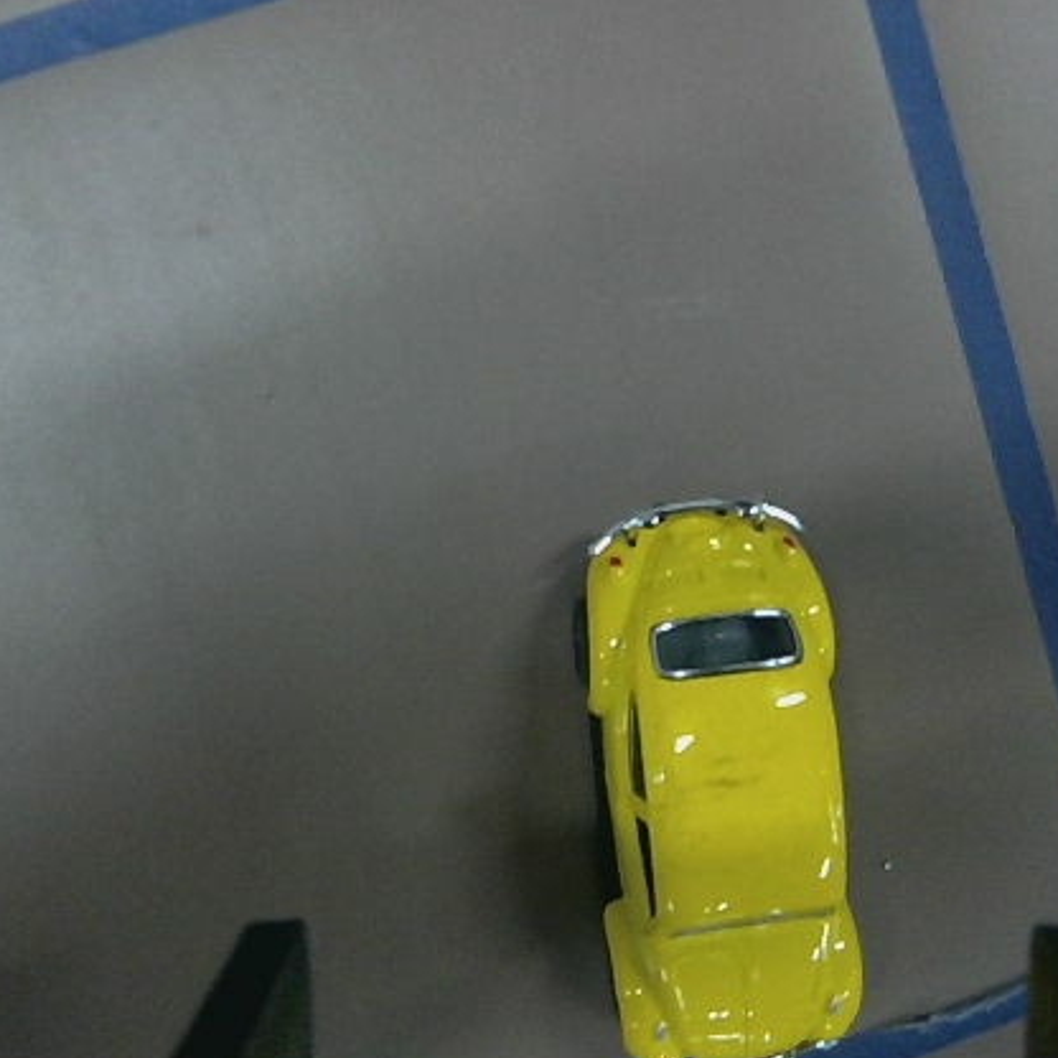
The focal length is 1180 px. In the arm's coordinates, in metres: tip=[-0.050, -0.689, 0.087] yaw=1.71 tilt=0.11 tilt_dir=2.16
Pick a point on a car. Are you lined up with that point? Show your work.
Car: pixel (703, 634)
Going straight down, the gripper lands at: (603, 819)
Error right in the picture ≈ 0.017 m
Error up in the picture ≈ 0.036 m
Picture right, in the arm's axes = (cos(yaw), sin(yaw)) = (cos(1.71), sin(1.71)) = (-0.139, 0.990)
Picture up, in the arm's axes = (-sin(yaw), cos(yaw)) = (-0.990, -0.139)
Move = error right × picture right + error up × picture up = 0.017 × (-0.139, 0.990) + 0.036 × (-0.990, -0.139) = (-0.038, 0.012) m
Goal = tip + move = (-0.050, -0.689) + (-0.038, 0.012) = (-0.088, -0.677) m
Length of the move = √((-0.038)² + 0.012²) = 0.040 m
Lined up (within 0.02 m)? 0.040 ≥ 0.02, so no
